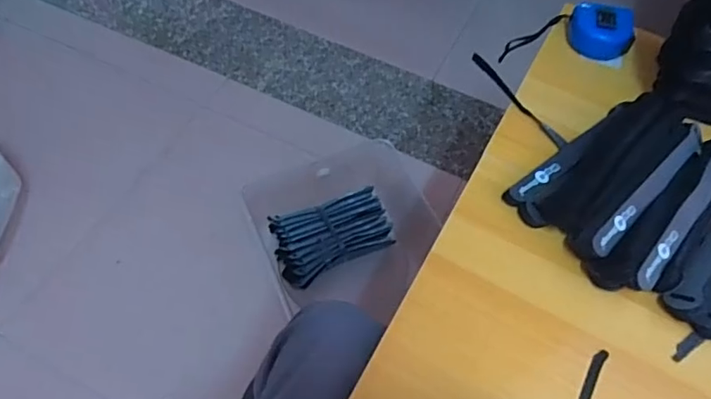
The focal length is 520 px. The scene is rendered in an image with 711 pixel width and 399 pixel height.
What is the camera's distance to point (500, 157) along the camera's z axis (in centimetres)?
53.1

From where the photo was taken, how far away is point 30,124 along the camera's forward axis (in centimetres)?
115.0

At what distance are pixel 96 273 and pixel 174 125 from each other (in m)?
0.379

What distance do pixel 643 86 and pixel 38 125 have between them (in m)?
1.164

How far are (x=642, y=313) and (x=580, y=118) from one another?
0.705 feet

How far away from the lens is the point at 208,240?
3.315 feet

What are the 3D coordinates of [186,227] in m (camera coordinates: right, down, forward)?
(-0.330, 0.055, 1.027)

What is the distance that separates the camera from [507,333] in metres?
0.433

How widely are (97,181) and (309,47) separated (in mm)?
591

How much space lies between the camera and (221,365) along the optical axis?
89.6cm

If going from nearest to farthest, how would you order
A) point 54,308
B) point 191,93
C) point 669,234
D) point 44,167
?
1. point 669,234
2. point 54,308
3. point 44,167
4. point 191,93

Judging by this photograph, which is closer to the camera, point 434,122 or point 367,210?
point 367,210

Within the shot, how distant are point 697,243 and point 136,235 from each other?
3.007ft

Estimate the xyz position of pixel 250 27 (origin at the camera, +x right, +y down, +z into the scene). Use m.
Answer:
(-0.269, -0.444, 1.349)

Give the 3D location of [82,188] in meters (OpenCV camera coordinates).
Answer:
(-0.553, -0.021, 1.063)

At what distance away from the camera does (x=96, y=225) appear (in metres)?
1.022

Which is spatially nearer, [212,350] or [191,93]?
[212,350]

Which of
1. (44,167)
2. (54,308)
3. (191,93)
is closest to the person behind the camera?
(54,308)

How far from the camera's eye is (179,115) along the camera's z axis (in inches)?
46.83

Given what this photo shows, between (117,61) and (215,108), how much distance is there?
0.294 meters

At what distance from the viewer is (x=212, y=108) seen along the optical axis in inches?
47.09

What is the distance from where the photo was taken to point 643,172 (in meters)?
0.481

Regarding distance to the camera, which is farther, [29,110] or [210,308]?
[29,110]
